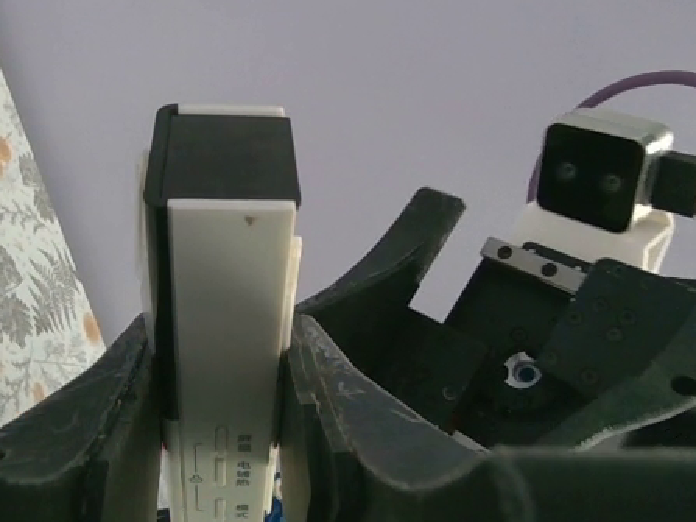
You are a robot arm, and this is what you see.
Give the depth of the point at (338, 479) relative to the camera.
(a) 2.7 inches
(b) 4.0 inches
a
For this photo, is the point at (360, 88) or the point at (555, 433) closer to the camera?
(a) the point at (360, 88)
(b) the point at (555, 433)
b
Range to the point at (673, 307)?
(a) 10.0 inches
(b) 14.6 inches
a
